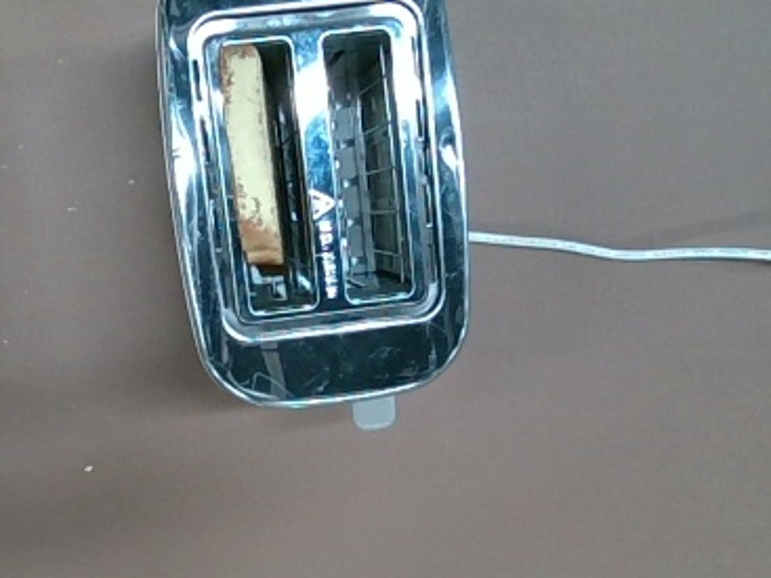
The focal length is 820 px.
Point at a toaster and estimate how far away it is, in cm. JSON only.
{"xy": [314, 160], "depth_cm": 42.3}
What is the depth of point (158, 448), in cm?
62.6
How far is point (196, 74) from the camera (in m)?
0.414
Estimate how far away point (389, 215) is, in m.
0.475
